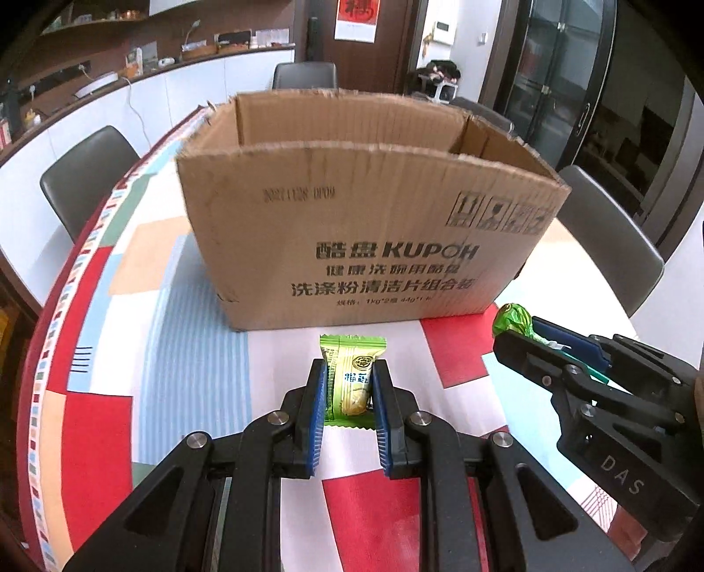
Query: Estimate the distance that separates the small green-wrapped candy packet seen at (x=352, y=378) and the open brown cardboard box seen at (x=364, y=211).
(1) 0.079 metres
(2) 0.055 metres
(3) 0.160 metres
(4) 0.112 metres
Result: 1
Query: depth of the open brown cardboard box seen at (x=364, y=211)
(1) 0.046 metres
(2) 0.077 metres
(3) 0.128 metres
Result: 3
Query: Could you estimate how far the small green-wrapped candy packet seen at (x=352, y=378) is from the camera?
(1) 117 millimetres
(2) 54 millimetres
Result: 1
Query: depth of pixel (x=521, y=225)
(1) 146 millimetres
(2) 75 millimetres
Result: 1
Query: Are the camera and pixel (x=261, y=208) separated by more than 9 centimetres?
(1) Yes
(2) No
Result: 1
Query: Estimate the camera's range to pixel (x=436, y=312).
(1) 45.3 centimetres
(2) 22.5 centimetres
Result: 2
